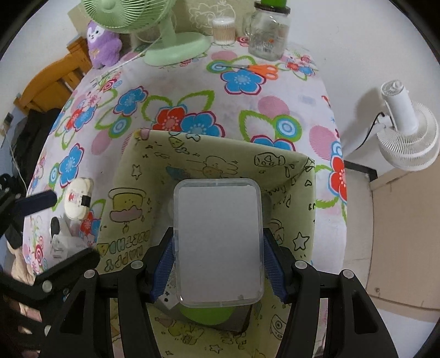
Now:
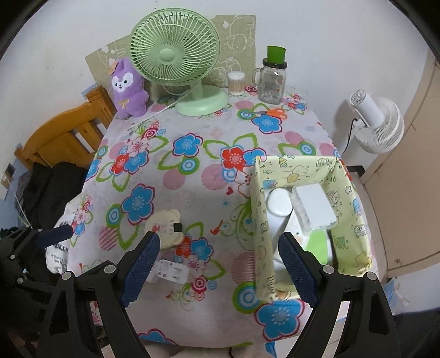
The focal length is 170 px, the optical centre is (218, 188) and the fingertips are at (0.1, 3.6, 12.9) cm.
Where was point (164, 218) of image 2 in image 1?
[79, 186]
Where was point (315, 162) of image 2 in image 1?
[252, 158]
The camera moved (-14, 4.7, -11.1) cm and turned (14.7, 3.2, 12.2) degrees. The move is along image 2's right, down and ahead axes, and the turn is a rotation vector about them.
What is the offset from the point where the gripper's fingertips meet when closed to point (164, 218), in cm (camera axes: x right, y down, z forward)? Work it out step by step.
Match in image 1: (79, 186)
Lens distortion: too large to triangulate
Depth by eye: about 30.2 cm
Right of the camera: about -10.0 cm
Down from the camera: about 5.5 cm
From the fingertips = (right, down, depth) - fingertips = (-10.0, 5.5, 30.2) - (0.1, 3.6, 12.9) = (-10.1, 1.9, 17.3) cm
Between the fingers? no
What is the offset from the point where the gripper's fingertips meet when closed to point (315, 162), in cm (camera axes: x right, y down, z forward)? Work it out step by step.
Match in image 1: (252, 158)
Lens distortion: too large to triangulate
Depth by eye: about 23.9 cm
Right of the camera: about 15.7 cm
Down from the camera: about -4.2 cm
From the fingertips = (right, down, depth) - fingertips = (15.7, -4.2, 23.9) - (0.1, 3.6, 12.9) = (15.6, -7.8, 11.0) cm
Between the fingers? no
